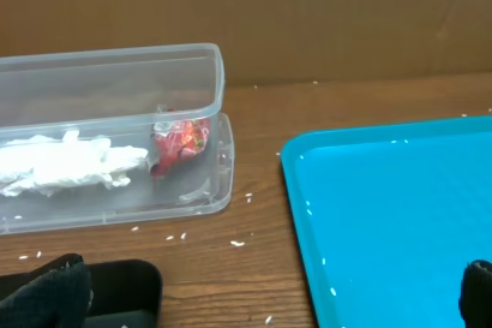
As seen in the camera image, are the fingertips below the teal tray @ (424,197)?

yes

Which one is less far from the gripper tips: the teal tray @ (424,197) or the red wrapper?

red wrapper

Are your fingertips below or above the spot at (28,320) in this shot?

above

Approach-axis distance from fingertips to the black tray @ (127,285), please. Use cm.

12.0

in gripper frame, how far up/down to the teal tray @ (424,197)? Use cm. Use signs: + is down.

14.2

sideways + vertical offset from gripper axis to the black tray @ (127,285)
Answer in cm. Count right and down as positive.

(-10.0, 13.2)

